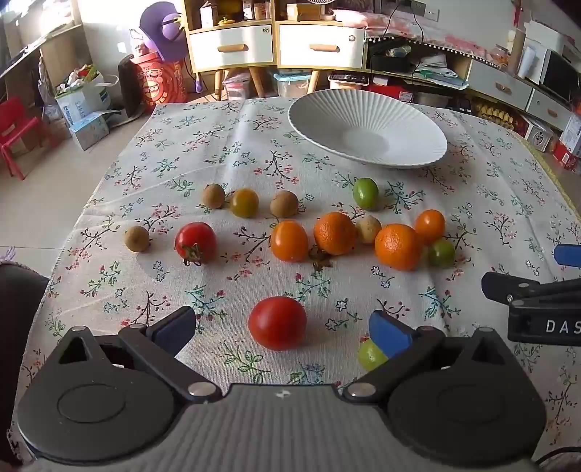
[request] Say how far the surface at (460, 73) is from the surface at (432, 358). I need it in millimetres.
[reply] Approximately 1432 millimetres
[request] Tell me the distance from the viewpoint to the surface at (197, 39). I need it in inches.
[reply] Approximately 33.4 inches
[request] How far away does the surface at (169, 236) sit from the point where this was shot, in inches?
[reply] Approximately 9.9 inches
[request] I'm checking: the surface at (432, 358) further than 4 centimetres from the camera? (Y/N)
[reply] Y
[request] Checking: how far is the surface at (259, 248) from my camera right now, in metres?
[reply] Approximately 0.241 metres
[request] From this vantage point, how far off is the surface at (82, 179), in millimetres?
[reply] Approximately 877 millimetres
